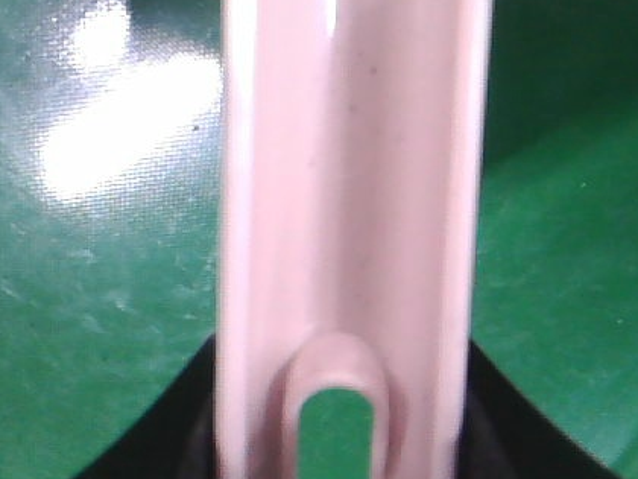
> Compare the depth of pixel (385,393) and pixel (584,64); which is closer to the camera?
pixel (385,393)
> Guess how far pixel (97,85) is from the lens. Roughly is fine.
17 cm
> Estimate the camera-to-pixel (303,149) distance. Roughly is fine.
11 cm
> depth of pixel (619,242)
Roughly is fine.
18 cm
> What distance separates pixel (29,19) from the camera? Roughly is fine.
16 cm
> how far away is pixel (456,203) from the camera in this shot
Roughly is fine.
10 cm
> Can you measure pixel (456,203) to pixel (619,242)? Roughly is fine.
10 cm
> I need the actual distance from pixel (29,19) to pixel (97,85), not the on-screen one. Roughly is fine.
2 cm
